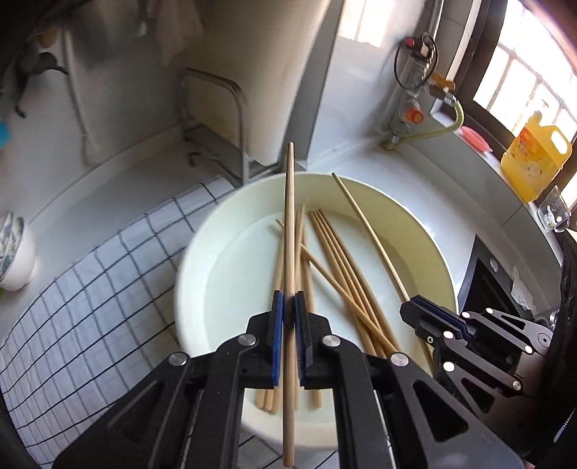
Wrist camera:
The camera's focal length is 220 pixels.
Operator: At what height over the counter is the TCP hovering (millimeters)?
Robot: I'd estimate 120mm.
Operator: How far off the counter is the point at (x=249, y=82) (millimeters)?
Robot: Its height is 170mm.
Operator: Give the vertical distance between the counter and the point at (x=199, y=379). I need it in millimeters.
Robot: It's 164mm up.
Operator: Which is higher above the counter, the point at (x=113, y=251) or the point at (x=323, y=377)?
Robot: It's the point at (x=323, y=377).
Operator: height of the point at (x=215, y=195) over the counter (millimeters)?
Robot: It's 30mm up.
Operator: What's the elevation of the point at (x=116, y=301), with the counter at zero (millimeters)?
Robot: It's 0mm up.
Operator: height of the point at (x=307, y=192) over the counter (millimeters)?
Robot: It's 53mm up.
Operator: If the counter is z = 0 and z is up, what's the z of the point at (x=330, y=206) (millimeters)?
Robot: Its height is 35mm.
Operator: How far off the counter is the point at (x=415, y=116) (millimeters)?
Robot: It's 133mm up.
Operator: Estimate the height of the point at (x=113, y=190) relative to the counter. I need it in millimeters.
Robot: It's 0mm up.
